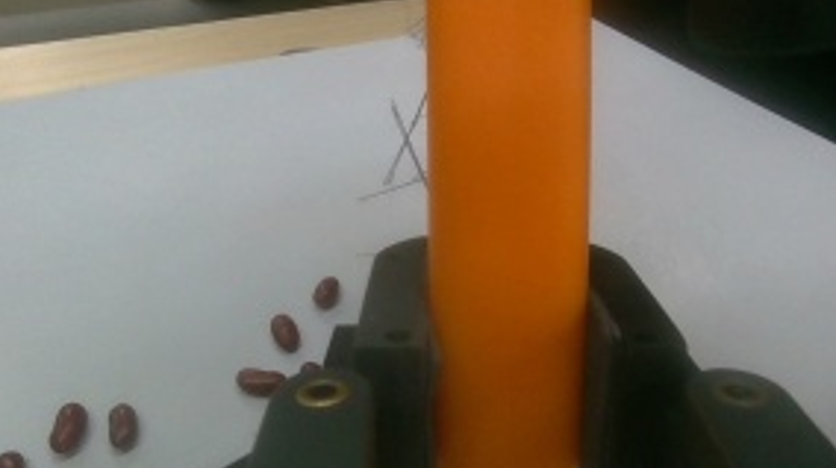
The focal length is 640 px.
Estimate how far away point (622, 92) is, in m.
0.44
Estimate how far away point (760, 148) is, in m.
0.41
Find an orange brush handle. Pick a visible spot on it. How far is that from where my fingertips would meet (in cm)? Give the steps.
Where the fingertips would meet: at (487, 295), depth ≈ 11.4 cm
Orange brush handle: at (510, 222), depth ≈ 8.3 cm
Ahead = object depth − fingertip depth = 8.3 − 11.4 = -3.1 cm
Right of the fingertips ≈ 0.0 cm
Down from the fingertips ≈ -1.2 cm
Straight-line distance = √(ahead² + right² + down²) = √((-3.1)² + 0.0² + (-1.2)²) = 3.3 cm
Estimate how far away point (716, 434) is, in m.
0.07
